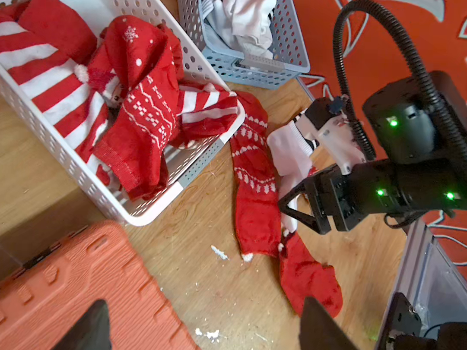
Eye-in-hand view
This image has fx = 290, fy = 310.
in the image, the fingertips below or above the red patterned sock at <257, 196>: below
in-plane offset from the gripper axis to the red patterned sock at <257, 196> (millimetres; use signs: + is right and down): (83, 176)
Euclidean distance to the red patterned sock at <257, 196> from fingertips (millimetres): 361
